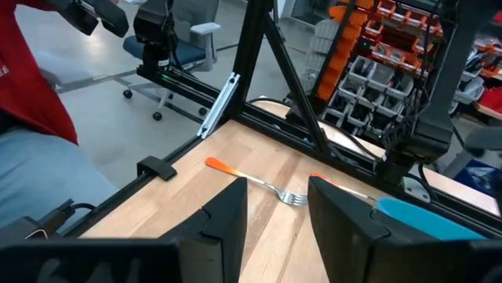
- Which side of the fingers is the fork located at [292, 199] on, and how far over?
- 5.6 cm right
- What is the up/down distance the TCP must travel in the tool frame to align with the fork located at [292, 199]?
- 18.2 cm down
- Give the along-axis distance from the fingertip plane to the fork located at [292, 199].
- 27.0 cm
